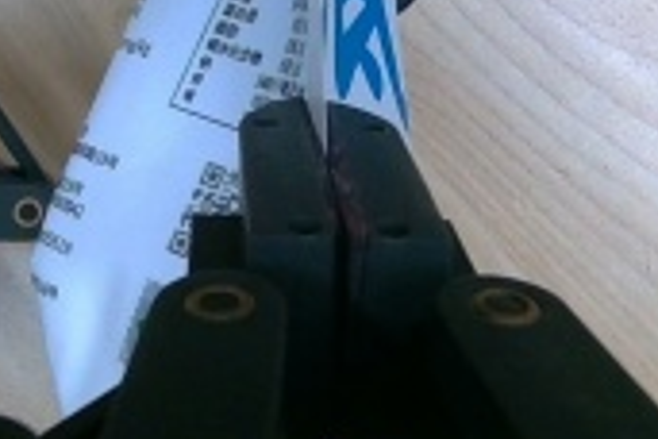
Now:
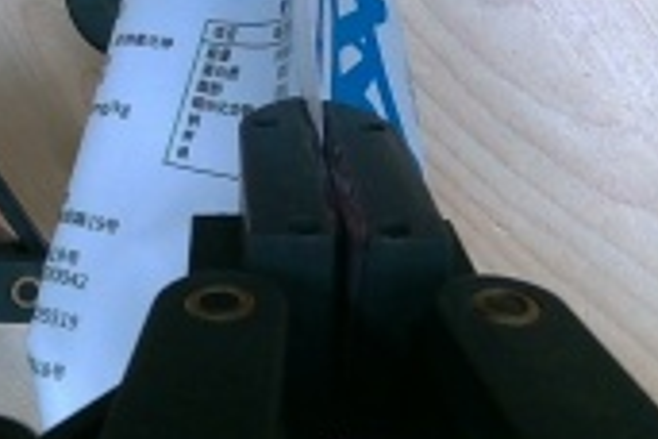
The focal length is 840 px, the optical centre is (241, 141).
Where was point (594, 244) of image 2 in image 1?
[656, 188]
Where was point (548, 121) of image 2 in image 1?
[606, 58]
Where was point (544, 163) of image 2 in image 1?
[602, 103]
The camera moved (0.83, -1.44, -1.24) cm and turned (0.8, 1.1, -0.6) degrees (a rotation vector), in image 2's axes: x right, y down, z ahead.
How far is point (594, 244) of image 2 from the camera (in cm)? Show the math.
In image 1: (656, 188)
Lens distortion: small
Without the rotation = (656, 188) rotated by (-0.8, -1.1, 0.6) degrees = (636, 204)
Shift in x = 636 − 594 = 42 px
Pixels from centre = 636 − 241 = 395 px
Depth = (focal length × move right − pixels from centre × move ahead) / shift = (840 × 0.83 − 395 × (-1.24)) / 42 = (697.2 − (-489.8)) / 42 = 1187 / 42 = 28.3 cm
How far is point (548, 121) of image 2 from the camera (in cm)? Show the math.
In image 1: (606, 58)
Lens distortion: small
Without the rotation = (606, 58) rotated by (-0.8, -1.1, 0.6) degrees = (587, 74)
Shift in y = 74 − 121 = -47 px
Pixels from centre = 74 − 141 = -67 px
Depth = (focal length × move down − pixels from centre × move ahead) / shift = (840 × (-1.44) − (-67) × (-1.24)) / (-47) = (-1209.6 − 83.08) / (-47) = -1292.68 / (-47) = 27.5 cm
